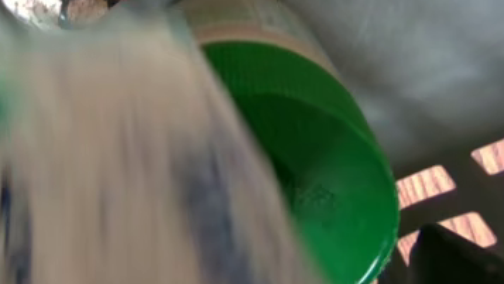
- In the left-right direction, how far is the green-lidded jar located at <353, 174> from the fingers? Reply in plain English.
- The sideways correction needed to align the end effector with the green-lidded jar located at <353, 174> is 1.3 in to the right.
